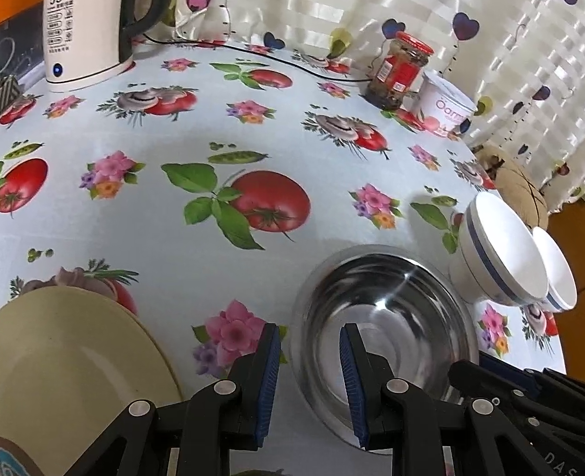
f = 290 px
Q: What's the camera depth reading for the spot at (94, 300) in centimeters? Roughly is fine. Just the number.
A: 12
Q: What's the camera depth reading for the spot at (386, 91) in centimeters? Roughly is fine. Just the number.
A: 39
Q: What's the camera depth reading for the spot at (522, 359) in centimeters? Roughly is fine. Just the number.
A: 21
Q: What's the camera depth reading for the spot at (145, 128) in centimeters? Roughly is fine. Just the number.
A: 24
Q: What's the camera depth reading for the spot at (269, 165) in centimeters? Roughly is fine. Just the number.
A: 26
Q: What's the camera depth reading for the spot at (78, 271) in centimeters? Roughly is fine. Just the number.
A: 15
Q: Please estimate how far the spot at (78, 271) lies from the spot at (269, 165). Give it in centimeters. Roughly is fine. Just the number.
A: 18
